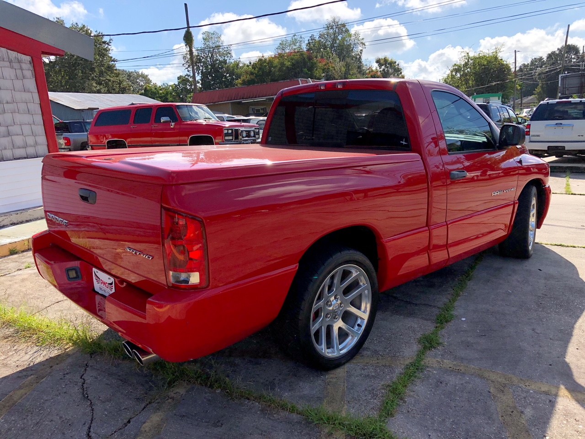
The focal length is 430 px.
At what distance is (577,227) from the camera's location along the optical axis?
6.43m

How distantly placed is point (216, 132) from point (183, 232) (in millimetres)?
10468

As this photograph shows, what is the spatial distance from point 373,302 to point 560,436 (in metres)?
1.28

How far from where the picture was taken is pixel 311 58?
187 feet

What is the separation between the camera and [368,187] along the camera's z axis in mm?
2771

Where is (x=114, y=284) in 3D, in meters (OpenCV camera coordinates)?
(-1.01, 0.37, 2.46)

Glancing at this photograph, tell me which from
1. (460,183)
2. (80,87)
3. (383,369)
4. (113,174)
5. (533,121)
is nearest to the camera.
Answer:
(113,174)

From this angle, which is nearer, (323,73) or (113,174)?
(113,174)

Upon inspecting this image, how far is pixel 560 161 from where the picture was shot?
1413cm

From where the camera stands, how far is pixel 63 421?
244 cm

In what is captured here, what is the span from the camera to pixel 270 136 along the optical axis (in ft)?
14.8

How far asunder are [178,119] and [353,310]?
35.8ft

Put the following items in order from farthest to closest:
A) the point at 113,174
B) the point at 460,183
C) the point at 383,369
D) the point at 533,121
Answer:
the point at 533,121
the point at 460,183
the point at 383,369
the point at 113,174

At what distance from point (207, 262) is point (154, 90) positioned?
68.3m

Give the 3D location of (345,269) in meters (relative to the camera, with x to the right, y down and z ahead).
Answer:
(0.35, 0.32, 2.82)

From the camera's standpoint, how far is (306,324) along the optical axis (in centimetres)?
262

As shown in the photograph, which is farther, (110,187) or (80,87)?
(80,87)

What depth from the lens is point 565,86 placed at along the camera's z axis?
91.0 feet

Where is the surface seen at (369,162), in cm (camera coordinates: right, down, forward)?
(50, -37, 282)

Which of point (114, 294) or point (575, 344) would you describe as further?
point (575, 344)

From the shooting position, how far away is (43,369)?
9.69 feet

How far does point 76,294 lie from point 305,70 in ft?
188

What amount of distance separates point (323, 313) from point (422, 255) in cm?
103
